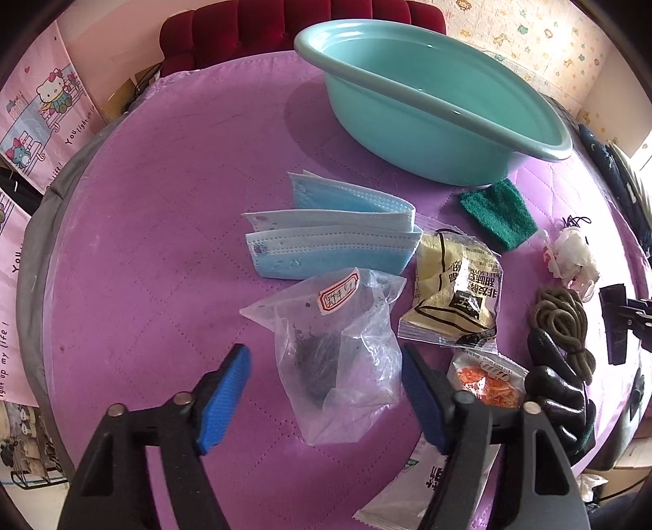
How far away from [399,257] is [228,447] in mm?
158

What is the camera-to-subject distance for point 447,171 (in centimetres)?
16.3

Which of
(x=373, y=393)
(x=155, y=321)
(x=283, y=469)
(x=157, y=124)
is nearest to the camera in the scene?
(x=373, y=393)

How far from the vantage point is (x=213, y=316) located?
0.15 m

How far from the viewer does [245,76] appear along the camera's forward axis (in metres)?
0.26

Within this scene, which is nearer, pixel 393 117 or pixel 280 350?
pixel 280 350

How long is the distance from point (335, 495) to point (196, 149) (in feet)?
1.03

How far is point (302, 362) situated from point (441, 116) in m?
0.14

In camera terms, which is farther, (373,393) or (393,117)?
(393,117)

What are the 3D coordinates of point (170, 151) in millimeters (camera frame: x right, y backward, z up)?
(-159, -202, 137)

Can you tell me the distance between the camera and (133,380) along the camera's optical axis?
135 mm

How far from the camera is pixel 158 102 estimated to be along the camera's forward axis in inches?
9.37

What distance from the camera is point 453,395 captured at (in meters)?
0.07

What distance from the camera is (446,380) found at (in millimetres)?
80

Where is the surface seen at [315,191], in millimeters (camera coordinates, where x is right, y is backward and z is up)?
(-3, -140, 54)

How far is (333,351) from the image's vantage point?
10.2 cm

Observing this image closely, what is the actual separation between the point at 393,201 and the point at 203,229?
0.14 m
